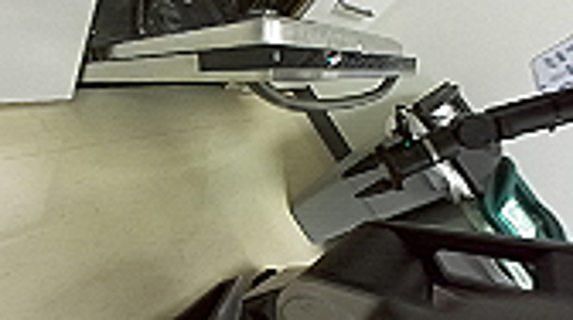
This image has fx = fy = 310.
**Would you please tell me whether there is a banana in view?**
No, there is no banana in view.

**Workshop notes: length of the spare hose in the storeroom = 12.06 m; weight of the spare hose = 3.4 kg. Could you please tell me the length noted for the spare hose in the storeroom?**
The noted length of the spare hose is 12.06 m.

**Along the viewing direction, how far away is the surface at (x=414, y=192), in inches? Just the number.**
35

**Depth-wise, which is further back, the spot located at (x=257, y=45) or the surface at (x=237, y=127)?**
surface at (x=237, y=127)

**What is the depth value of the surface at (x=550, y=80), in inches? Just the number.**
43

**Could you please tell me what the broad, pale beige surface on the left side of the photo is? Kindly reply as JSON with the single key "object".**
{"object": "floor"}

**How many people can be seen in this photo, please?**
No people

